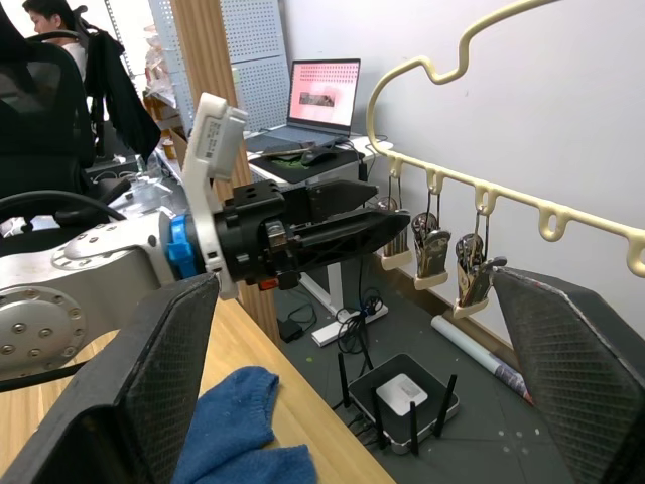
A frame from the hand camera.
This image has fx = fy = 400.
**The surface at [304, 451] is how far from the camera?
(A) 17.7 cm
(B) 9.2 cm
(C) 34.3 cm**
C

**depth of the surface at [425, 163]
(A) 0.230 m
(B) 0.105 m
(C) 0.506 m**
A

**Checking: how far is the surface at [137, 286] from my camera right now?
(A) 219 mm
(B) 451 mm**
A

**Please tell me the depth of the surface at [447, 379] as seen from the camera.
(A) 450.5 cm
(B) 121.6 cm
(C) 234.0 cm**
B

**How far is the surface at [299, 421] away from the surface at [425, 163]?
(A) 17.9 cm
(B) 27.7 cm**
B

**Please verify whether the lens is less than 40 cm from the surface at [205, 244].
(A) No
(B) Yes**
B

